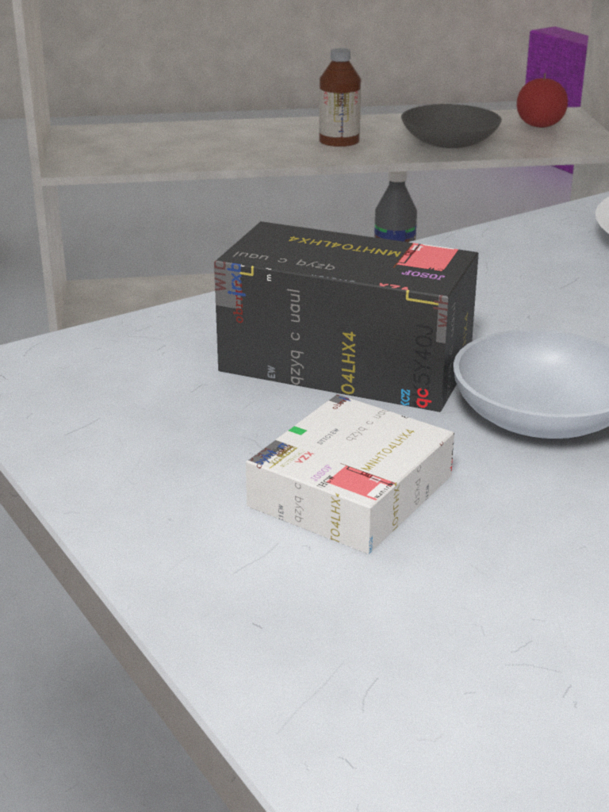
What is the distance between the camera and the bowl at column 537, row 381 (cm)? Tell me briefly.
Its depth is about 71.6 centimetres.
What is the distance between the camera and the point at column 220, row 341 (cm)? Tell me briefly.
Its depth is about 72.6 centimetres.
What is the distance between the camera and the box at column 345, row 313 (cm)? Tell me briefly.
Its depth is about 68.6 centimetres.
What is the distance between the camera and the point at column 308, row 223 (cm)? Tell me briefly.
Its depth is about 313.3 centimetres.
What is the distance between the camera and the point at column 308, row 280 (cm)? Tell me briefly.
Its depth is about 68.5 centimetres.
What is the distance between the camera and the point at column 248, row 243 (cm)? Tell me briefly.
Its depth is about 72.4 centimetres.
